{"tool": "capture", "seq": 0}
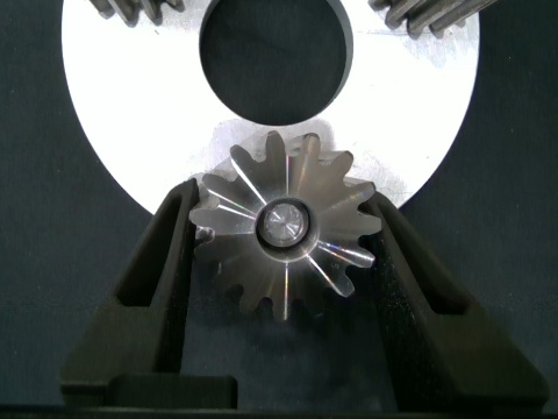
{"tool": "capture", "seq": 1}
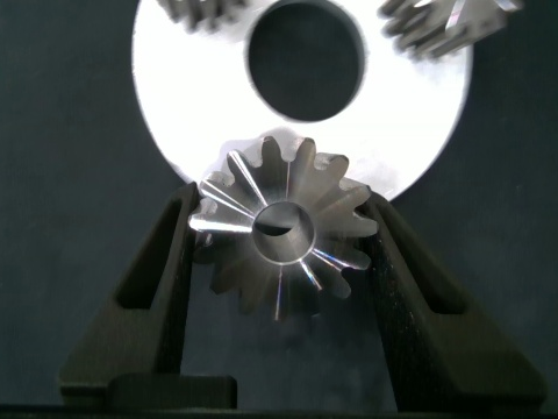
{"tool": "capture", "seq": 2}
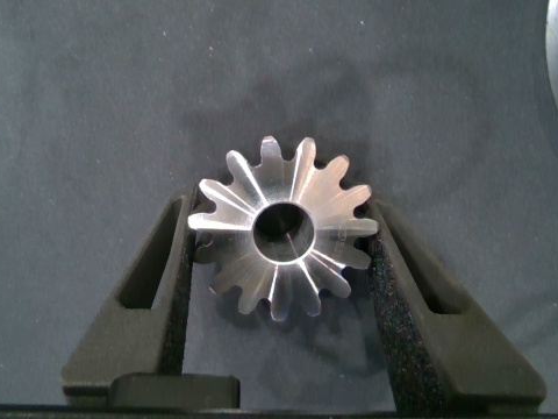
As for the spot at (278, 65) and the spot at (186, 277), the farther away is the spot at (278, 65).
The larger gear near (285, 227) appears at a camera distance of 0.116 m.
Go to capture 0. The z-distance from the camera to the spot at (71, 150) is 0.123 m.
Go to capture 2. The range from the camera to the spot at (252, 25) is 0.123 m.
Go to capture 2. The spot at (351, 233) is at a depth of 0.106 m.
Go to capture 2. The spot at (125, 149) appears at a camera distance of 0.129 m.
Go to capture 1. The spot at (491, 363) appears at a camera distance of 0.073 m.
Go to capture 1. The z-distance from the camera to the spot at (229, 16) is 0.152 m.
